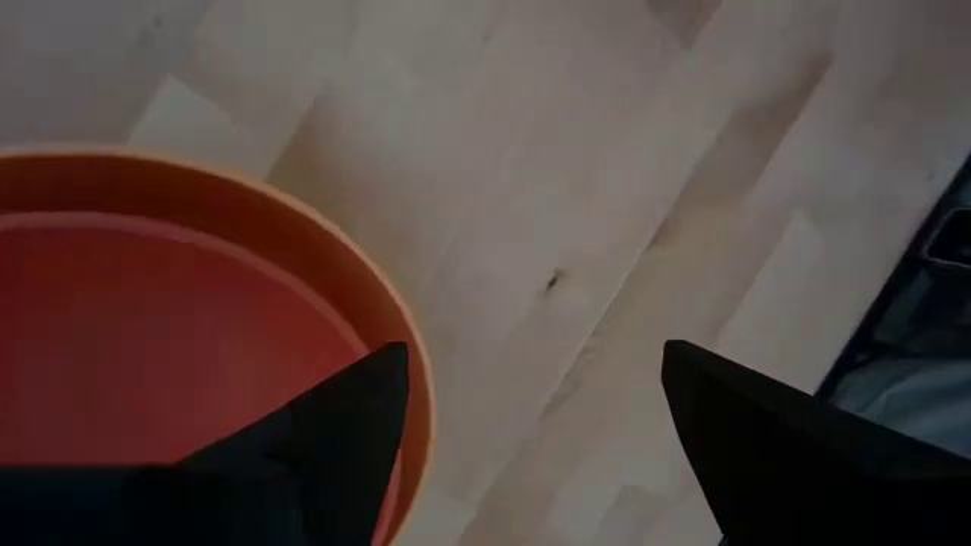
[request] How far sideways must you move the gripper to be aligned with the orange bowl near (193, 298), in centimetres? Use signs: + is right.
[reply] -10.8
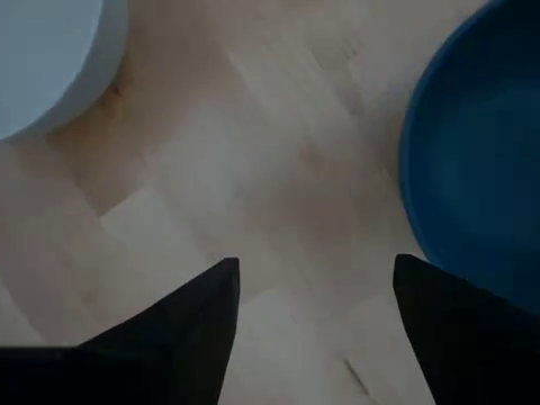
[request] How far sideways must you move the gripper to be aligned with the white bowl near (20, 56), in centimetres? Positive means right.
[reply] -17.6
